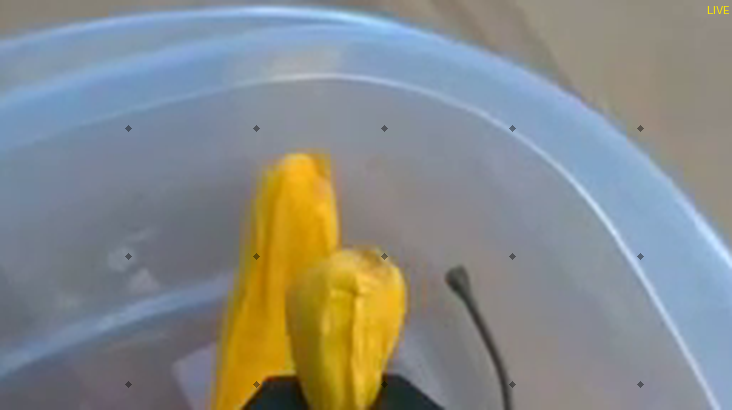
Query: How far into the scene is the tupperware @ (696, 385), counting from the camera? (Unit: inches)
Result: 5.8 inches.
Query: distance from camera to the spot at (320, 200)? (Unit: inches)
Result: 4.8 inches.
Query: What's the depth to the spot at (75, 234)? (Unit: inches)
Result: 5.4 inches.
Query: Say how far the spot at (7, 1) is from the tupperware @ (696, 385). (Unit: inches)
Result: 4.7 inches.
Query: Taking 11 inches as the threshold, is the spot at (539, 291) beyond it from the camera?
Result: No.
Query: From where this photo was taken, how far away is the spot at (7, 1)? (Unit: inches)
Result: 5.3 inches.
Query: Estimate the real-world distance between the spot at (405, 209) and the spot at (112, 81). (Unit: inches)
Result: 1.9 inches.
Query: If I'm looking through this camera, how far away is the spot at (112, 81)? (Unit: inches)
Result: 5.4 inches.
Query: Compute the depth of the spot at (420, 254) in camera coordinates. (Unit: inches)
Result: 5.6 inches.
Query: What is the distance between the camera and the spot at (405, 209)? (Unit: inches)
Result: 5.6 inches.
